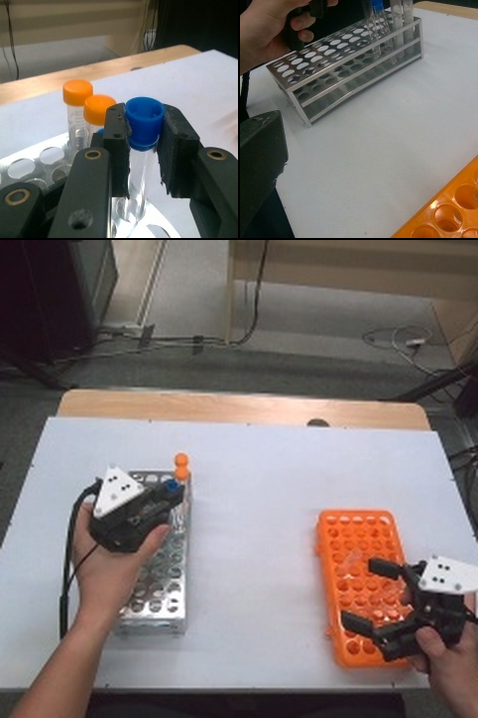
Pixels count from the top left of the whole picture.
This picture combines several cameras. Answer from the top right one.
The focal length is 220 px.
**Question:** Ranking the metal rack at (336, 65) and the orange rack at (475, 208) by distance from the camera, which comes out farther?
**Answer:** The metal rack

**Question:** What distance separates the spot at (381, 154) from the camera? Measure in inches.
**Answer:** 10.3 inches

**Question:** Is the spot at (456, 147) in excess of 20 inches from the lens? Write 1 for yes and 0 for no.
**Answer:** 0

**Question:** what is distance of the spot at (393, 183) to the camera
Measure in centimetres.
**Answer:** 22.9 centimetres

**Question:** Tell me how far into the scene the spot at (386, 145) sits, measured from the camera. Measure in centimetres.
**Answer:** 27.0 centimetres

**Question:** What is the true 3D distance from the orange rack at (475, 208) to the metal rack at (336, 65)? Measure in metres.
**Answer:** 0.241 metres

